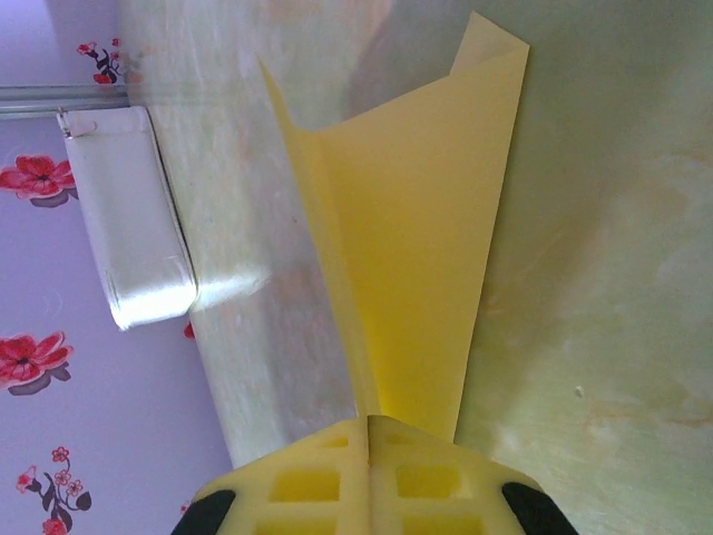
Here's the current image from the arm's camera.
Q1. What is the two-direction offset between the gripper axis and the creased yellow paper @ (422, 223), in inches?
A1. 0.7 inches right, 1.2 inches up

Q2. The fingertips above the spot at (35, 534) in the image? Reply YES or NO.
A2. YES

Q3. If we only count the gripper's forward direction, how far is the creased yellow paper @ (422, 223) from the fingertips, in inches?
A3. 2.2 inches

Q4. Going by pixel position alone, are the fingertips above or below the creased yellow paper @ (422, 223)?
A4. below

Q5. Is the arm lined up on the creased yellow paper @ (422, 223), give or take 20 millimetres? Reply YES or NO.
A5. NO

